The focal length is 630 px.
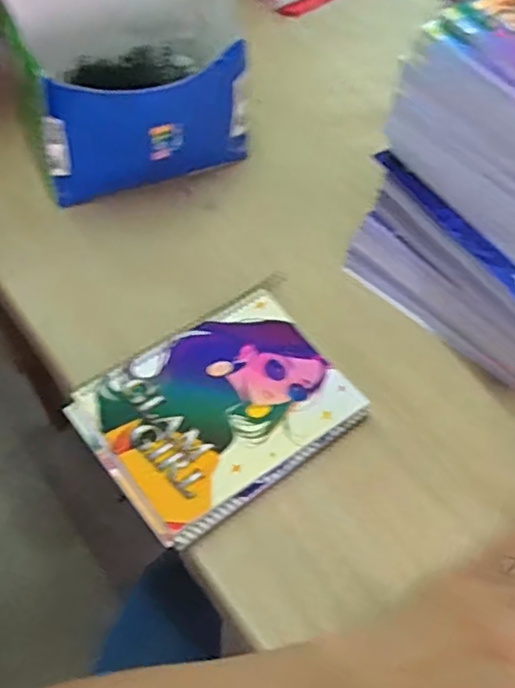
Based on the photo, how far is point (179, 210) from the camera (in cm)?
67.8

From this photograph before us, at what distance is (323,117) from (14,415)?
1148 millimetres

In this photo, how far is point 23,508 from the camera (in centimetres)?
137.9

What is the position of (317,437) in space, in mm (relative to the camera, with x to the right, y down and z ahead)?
(48, 78, 507)

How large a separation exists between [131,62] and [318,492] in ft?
1.846

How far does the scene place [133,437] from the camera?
488 mm

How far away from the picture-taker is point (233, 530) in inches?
18.61

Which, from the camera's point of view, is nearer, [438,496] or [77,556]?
[438,496]

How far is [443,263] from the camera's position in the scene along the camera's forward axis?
22.13 inches

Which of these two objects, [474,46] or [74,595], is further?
[74,595]

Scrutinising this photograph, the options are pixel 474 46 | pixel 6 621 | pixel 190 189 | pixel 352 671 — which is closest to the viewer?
pixel 352 671

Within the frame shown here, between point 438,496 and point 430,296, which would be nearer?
point 438,496

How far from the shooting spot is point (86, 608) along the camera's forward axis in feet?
4.400

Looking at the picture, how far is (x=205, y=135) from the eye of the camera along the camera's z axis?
65.4 cm

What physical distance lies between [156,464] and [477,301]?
29.6 cm

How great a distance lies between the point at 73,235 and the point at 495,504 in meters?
0.469

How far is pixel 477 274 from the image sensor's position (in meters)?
0.528

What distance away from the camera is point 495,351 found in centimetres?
55.4

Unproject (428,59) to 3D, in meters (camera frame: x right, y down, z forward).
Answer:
(0.119, -0.197, 0.480)

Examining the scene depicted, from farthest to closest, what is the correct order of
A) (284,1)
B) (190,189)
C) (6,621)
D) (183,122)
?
(6,621) > (284,1) > (190,189) > (183,122)

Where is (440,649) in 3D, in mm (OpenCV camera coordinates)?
(82, 138, 274)

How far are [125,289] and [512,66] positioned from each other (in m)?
0.367

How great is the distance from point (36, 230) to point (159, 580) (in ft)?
1.270
